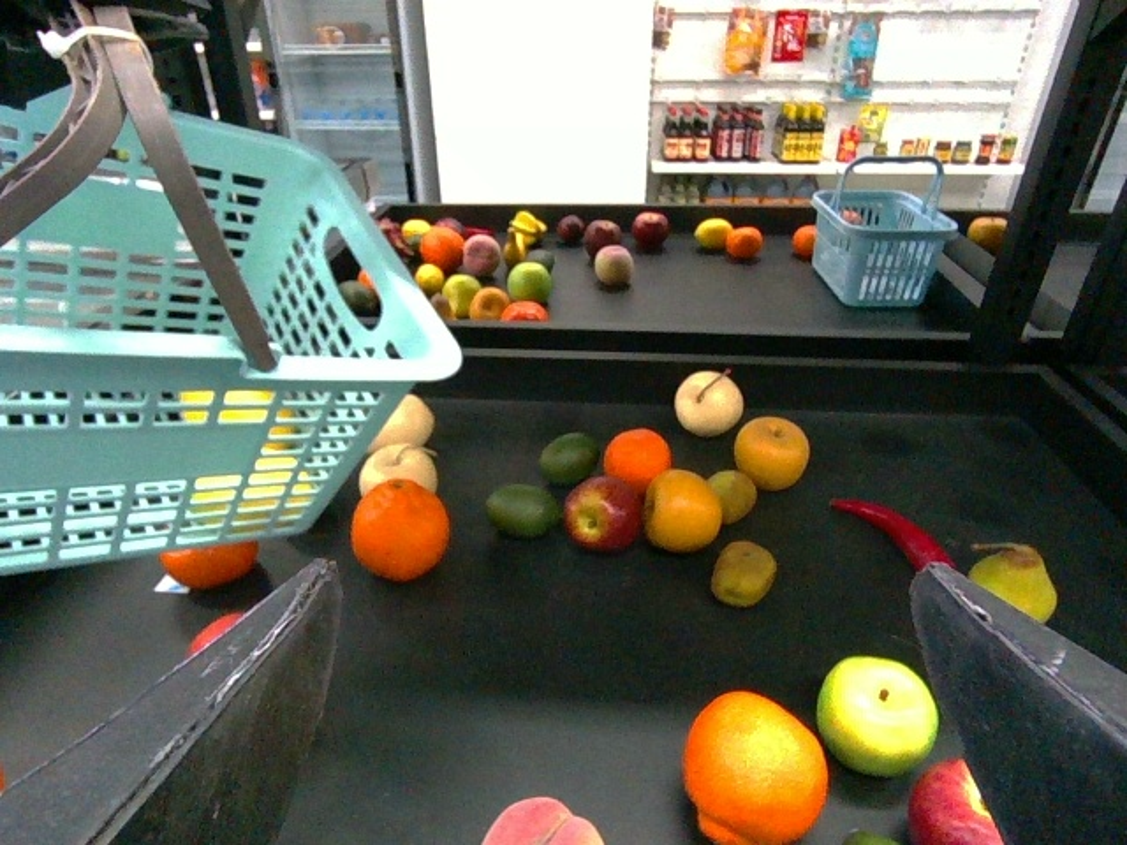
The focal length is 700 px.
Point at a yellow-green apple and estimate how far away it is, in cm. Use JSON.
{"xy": [876, 713], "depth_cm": 51.2}
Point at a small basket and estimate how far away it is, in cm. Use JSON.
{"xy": [888, 245], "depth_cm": 134.9}
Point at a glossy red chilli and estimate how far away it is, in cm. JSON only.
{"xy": [891, 530], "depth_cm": 74.6}
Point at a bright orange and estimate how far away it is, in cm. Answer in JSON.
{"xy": [400, 530], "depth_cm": 67.0}
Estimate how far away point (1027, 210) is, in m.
0.88
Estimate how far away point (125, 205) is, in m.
0.49
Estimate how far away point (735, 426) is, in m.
0.97
